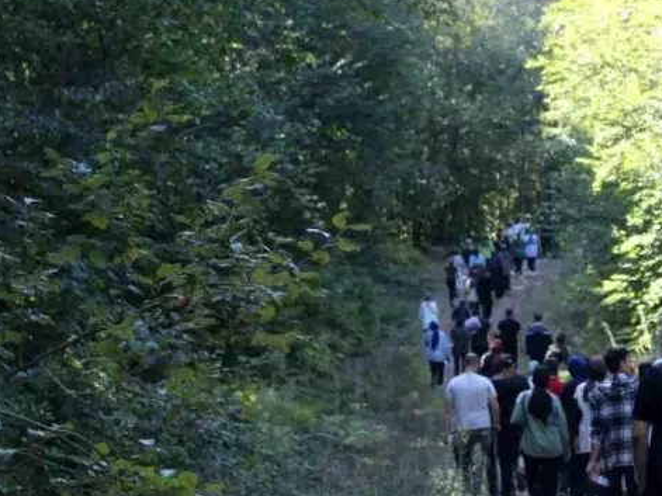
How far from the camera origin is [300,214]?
26027mm

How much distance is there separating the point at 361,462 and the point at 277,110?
273 inches

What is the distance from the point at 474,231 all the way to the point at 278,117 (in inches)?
1672

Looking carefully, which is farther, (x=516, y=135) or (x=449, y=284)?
(x=516, y=135)

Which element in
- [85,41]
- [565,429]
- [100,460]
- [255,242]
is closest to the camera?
[100,460]

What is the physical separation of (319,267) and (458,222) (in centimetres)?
5810

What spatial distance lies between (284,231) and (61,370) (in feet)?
64.4

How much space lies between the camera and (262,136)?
22219 millimetres

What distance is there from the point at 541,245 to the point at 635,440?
192 ft

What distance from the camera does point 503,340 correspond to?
31004 millimetres

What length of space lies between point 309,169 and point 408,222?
3599cm

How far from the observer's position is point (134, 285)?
26.7 feet

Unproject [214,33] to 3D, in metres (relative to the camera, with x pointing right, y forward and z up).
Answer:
(-1.12, 16.61, 2.07)

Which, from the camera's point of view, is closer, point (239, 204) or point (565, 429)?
point (239, 204)

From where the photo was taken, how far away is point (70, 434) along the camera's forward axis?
6.40 m

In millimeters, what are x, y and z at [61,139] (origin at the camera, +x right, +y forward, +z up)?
(-2103, 13608, 847)

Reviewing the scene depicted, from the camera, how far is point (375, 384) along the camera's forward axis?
33915 millimetres

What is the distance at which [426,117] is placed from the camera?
178ft

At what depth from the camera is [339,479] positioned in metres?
20.3

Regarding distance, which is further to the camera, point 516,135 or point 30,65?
point 516,135

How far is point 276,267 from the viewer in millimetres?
6694

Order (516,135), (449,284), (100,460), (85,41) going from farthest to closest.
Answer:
(516,135) → (449,284) → (85,41) → (100,460)

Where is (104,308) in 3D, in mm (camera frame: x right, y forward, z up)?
(-982, 7549, -265)
